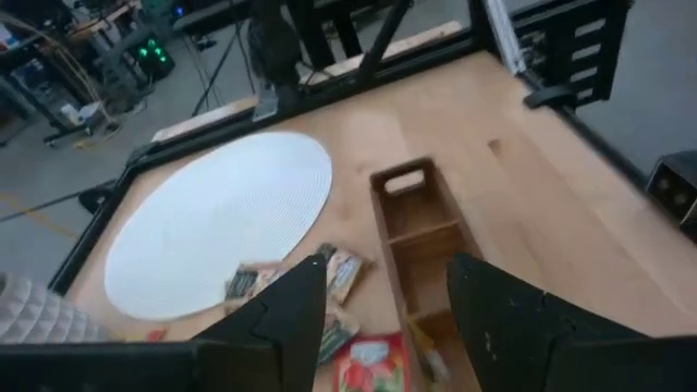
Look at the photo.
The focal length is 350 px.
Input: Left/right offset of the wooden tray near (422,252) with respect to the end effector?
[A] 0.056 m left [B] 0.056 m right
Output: [B] 0.056 m right
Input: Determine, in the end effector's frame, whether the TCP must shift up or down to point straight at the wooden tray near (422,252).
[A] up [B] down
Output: [B] down
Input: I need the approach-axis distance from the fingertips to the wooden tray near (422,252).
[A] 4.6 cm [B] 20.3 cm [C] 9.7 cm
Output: [B] 20.3 cm
